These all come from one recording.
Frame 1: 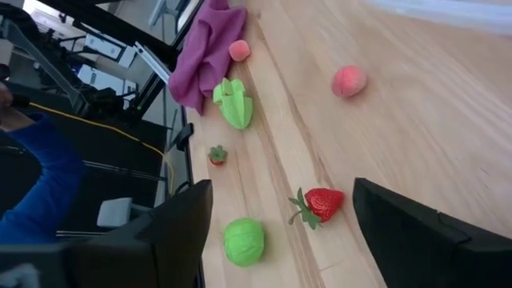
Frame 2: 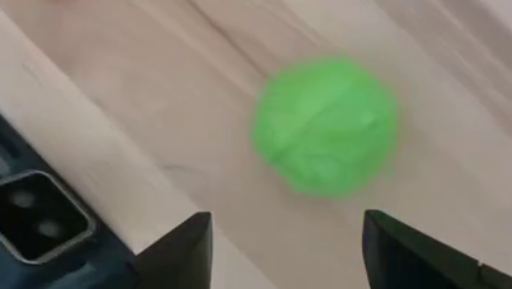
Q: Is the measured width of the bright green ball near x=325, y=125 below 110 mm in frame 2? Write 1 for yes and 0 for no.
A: 1
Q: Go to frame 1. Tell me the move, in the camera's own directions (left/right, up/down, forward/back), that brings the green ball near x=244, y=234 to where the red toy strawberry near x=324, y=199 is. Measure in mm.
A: 72 mm right / 47 mm up / 46 mm back
